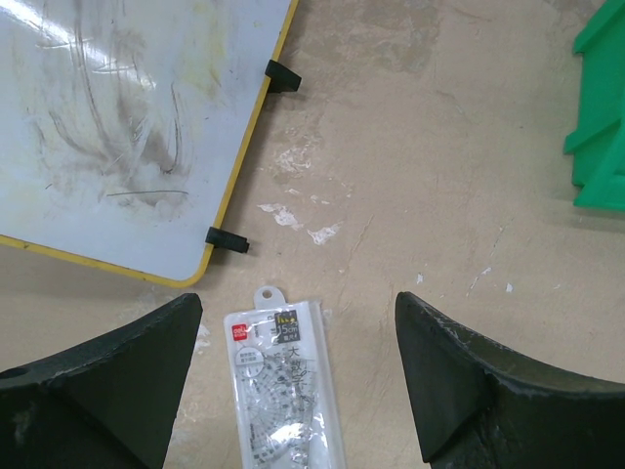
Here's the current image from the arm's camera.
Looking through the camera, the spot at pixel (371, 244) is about 320 mm away.
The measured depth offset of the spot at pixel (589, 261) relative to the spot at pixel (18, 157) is 59 mm.
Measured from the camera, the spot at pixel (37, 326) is 337 mm away.
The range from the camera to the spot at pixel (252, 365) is 308 mm.
